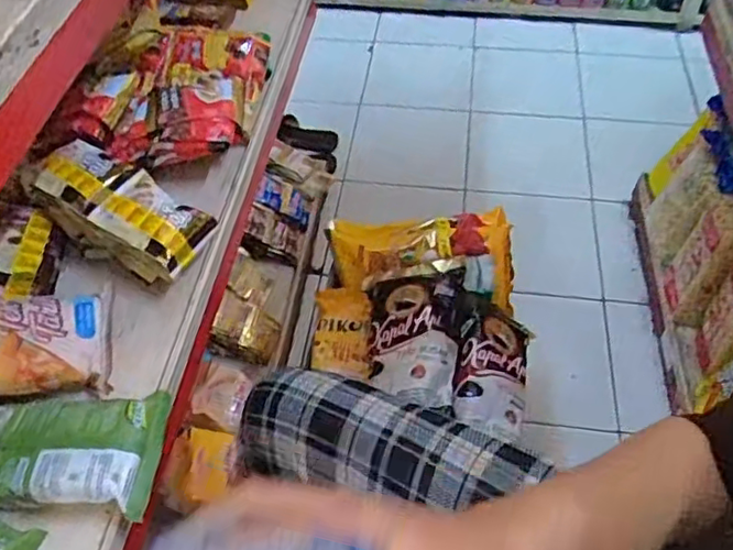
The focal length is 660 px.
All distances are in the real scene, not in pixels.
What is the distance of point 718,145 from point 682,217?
16.4cm

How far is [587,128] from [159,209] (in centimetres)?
133.2

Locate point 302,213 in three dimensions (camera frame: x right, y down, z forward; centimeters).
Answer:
(-13.6, -12.9, 139.8)

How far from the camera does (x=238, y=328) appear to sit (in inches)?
46.36

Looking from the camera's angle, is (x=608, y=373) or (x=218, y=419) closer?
(x=218, y=419)

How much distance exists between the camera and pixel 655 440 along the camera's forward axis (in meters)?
0.405

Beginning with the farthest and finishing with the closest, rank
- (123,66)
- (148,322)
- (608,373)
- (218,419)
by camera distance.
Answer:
(608,373) → (218,419) → (123,66) → (148,322)

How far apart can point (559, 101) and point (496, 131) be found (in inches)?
7.15

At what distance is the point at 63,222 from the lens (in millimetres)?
785

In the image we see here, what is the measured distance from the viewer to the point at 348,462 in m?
0.564

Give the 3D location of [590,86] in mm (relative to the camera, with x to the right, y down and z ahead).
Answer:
(598, -504, 1760)

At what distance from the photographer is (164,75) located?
909 mm

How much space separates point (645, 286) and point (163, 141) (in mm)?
1006

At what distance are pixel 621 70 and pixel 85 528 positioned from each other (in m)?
1.673

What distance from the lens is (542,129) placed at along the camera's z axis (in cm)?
178.4

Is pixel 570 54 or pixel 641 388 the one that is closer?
pixel 641 388

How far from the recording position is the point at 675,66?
171.3 centimetres

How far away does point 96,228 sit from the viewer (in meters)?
0.755

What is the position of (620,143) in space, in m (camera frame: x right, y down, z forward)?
(0.678, -0.351, 1.761)

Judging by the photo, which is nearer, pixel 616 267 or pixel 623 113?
pixel 616 267

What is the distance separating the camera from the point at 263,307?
1.256 metres

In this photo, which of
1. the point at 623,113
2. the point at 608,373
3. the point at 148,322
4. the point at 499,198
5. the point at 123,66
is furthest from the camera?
the point at 623,113

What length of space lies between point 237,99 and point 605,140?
47.05 inches
